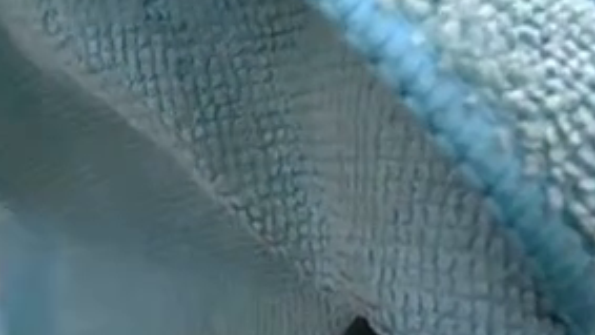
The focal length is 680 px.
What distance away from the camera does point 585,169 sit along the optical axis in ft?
0.22

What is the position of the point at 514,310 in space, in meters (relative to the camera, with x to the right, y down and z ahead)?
(0.023, 0.015, 0.069)

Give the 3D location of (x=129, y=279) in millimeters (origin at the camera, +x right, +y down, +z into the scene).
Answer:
(-30, 20, 130)

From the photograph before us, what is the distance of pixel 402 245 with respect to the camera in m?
0.08

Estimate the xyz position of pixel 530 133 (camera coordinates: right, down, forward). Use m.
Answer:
(0.024, -0.003, 0.067)

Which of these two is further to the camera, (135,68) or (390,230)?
(135,68)

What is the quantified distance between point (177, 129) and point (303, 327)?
0.04 metres

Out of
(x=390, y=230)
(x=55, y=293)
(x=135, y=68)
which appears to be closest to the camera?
(x=390, y=230)

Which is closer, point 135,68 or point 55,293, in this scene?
point 135,68

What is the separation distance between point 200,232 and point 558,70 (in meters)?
0.07

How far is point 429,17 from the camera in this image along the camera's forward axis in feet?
0.23

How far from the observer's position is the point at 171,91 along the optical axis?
3.87 inches

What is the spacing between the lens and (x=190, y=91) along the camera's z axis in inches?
3.84

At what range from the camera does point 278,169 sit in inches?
3.73

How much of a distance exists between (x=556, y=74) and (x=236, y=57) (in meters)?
0.04

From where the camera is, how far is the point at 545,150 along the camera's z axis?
0.218 feet

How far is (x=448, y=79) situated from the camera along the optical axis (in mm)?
68

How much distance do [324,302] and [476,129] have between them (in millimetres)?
43

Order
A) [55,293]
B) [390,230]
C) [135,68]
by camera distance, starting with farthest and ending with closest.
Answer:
[55,293] → [135,68] → [390,230]

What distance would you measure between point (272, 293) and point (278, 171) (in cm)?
2.4

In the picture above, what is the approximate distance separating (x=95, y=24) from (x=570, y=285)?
7.1 cm

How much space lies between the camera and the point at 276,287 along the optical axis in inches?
4.25
